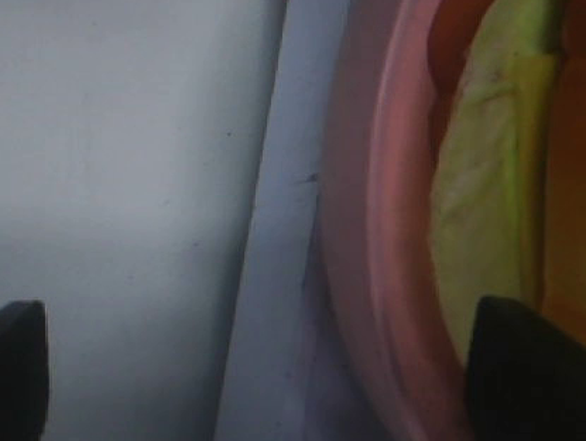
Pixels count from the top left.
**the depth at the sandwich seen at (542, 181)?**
0.184 meters

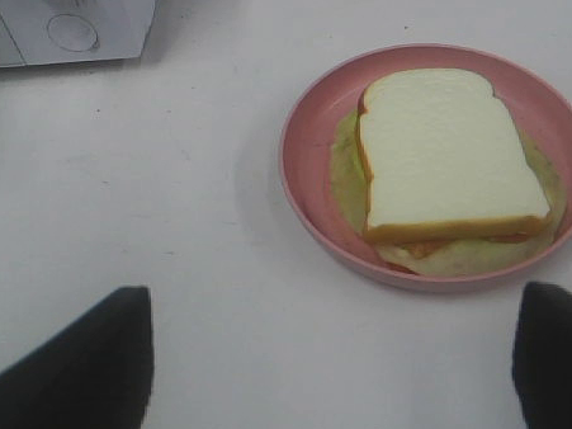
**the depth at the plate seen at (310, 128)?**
0.456 meters

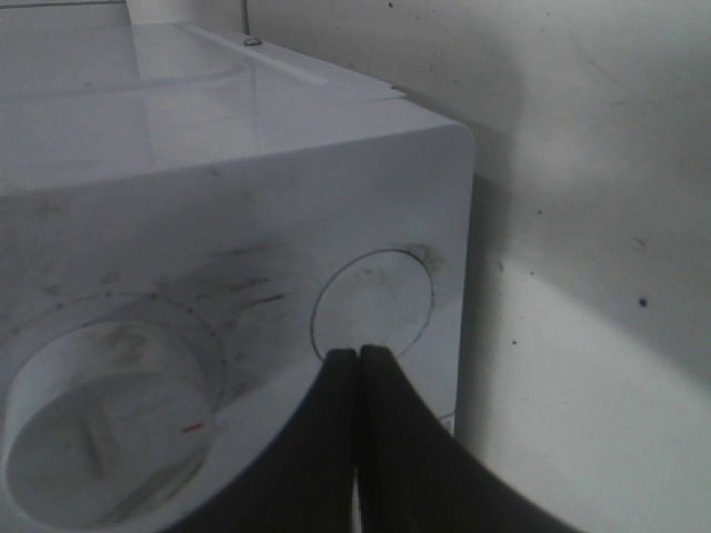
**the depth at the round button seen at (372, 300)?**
0.141 meters

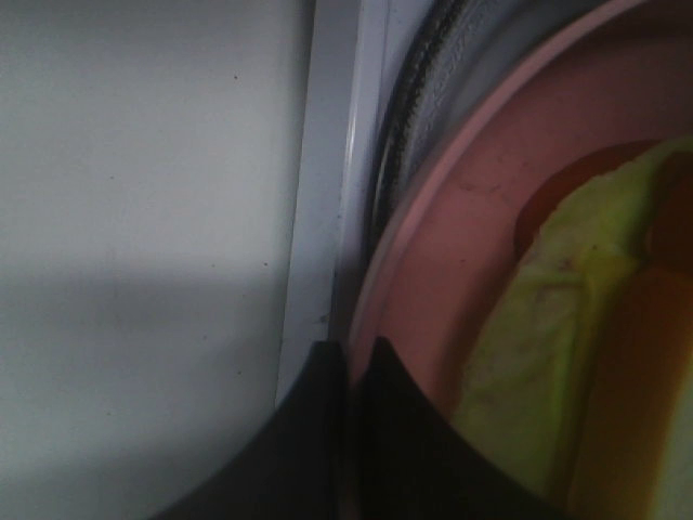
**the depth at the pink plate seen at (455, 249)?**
0.130 meters

